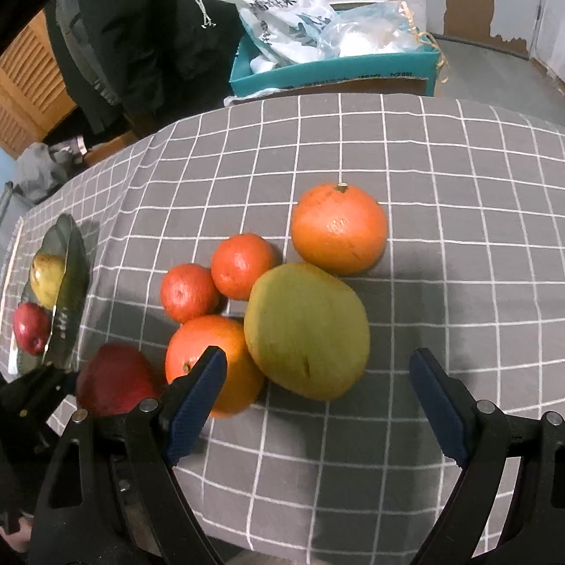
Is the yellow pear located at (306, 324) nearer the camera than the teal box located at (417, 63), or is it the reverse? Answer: the yellow pear
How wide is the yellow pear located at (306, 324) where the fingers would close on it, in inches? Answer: 2.7 inches
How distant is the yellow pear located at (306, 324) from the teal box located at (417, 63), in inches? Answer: 17.4 inches
